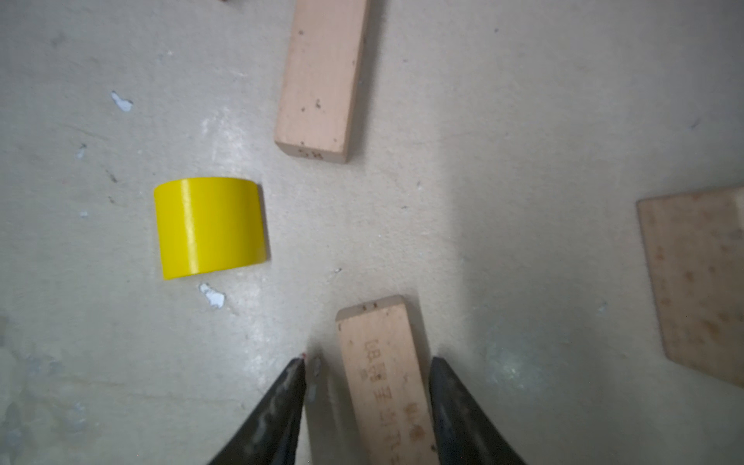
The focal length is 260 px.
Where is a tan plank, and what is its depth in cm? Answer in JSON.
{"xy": [321, 71], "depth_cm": 9.0}
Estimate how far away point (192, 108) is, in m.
0.104
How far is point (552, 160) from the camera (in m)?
0.106
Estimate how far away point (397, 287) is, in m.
0.103
